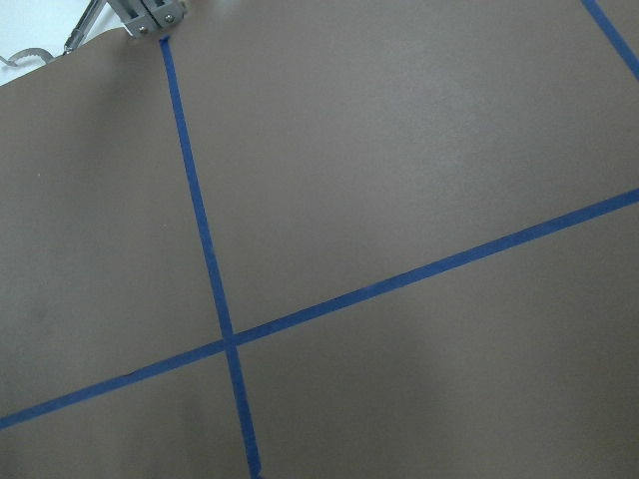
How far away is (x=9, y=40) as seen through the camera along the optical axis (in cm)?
76.1

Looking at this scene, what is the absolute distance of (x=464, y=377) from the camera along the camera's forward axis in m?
0.337

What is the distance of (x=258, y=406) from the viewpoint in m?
0.366

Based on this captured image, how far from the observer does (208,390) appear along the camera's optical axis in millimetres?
380

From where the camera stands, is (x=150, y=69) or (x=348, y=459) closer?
(x=348, y=459)

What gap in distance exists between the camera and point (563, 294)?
0.340 m

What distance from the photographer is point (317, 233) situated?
0.403 m

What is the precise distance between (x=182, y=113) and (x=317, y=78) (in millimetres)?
147

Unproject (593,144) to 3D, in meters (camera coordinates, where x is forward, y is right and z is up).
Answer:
(0.371, 0.221, 0.076)

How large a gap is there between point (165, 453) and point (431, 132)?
13.82 inches

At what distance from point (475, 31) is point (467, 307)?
26.2cm

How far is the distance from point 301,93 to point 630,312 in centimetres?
33.6

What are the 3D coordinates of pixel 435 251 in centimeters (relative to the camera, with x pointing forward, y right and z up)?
(37.2, 9.4, -1.1)

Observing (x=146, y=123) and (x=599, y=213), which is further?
(x=146, y=123)

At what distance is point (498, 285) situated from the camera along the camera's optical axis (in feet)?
1.156

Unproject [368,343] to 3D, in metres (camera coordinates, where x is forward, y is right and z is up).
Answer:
(0.362, 0.039, -0.083)

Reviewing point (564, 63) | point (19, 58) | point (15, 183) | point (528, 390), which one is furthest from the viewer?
point (19, 58)

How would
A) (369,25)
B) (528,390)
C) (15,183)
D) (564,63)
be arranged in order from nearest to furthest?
(528,390) → (564,63) → (369,25) → (15,183)

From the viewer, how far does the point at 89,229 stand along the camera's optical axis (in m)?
0.463

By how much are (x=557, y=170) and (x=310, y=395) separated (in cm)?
26.7

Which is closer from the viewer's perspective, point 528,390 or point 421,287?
point 528,390

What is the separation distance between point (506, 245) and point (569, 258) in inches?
1.78

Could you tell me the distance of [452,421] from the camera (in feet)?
1.082
